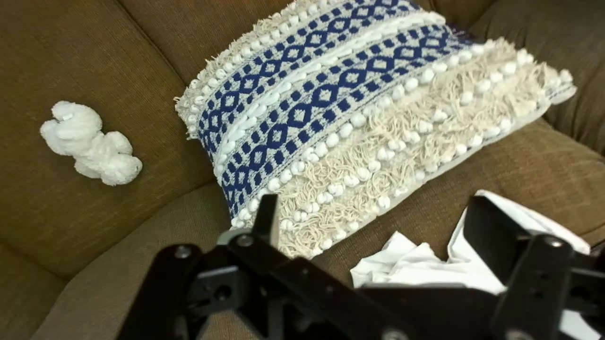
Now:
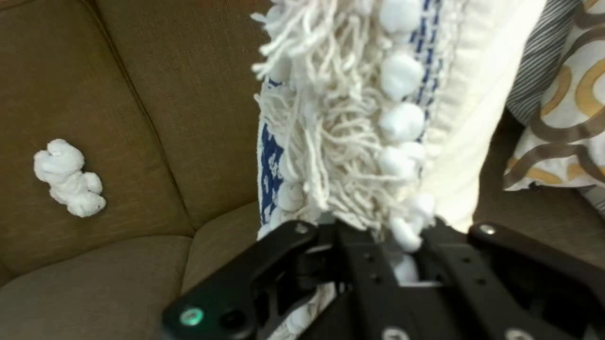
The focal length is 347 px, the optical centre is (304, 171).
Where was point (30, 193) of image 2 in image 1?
[50, 178]
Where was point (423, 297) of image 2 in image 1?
on the gripper
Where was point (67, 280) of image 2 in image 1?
[134, 256]
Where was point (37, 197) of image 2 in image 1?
[61, 180]
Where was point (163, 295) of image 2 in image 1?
hidden
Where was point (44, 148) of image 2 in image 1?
[49, 117]
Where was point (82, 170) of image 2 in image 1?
[103, 130]
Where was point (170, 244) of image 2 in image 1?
hidden
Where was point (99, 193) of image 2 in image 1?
[131, 154]
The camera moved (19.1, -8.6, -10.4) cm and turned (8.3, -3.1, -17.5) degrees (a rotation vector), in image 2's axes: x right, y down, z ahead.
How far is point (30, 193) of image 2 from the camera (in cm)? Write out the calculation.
Same point in image 1: (50, 178)
Lens distortion: small
Corrected for the turn = (50, 178) rotated by (-8.3, 3.1, 17.5) degrees = (80, 155)
Disparity in x = 80 - 30 = 50 px
Pixels from centre = 80 - 304 = -224 px
Depth = (focal length * move right - pixels from centre * move ahead) / disparity = (347 * 19.1 - (-224) * (-10.4)) / 50 = (6627.7 - 2329.6) / 50 = 4298.1 / 50 = 86.0 cm
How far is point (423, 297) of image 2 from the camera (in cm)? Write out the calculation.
Same point in image 1: it moves with the camera, so can't triangulate
Depth by eye ~ 9.1 cm
